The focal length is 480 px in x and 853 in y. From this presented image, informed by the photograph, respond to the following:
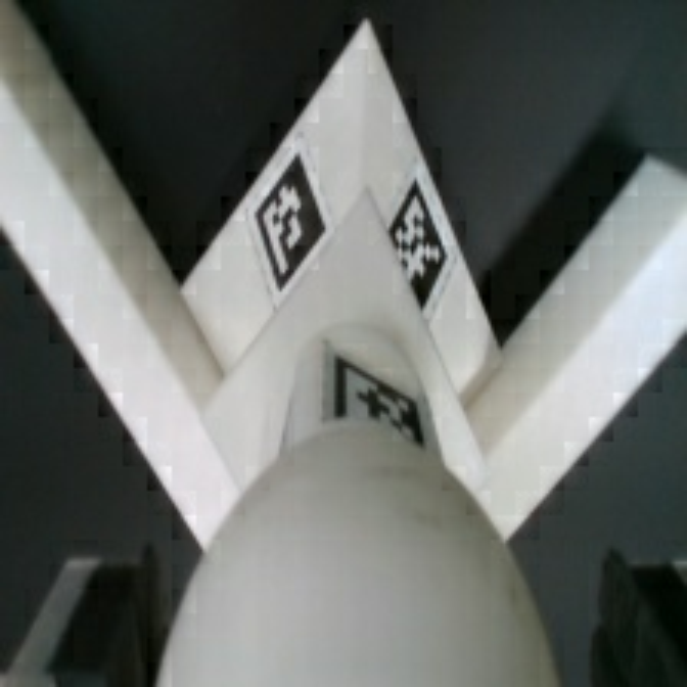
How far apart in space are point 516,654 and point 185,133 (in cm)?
15.3

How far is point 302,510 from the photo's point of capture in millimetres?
62

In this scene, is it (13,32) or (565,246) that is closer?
(13,32)

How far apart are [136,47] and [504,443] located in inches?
5.80

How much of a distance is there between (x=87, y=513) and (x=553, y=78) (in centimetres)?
20.6

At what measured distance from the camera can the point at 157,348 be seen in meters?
0.163

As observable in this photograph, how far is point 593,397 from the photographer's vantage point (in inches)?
6.38

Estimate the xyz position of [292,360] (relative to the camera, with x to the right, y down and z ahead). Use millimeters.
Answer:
(-14, 3, 124)

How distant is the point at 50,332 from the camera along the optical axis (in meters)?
0.187

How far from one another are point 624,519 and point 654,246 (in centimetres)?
8.5

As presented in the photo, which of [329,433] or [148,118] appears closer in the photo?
[329,433]

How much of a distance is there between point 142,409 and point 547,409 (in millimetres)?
135

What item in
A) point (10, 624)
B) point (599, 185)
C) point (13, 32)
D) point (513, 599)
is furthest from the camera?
point (10, 624)

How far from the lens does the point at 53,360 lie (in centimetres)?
18.9

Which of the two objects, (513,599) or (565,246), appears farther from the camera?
(565,246)

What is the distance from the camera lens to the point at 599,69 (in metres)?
0.172

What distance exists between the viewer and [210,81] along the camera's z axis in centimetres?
17.0

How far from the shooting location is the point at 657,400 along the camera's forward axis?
19.9cm

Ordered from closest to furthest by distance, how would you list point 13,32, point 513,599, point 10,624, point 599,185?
point 513,599, point 13,32, point 599,185, point 10,624

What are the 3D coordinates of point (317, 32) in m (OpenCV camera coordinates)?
(-0.011, -0.059, 0.167)

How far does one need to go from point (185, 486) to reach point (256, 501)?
4.40 inches

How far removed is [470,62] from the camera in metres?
0.171

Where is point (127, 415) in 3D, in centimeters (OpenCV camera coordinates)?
(-7.4, 1.5, 16.2)
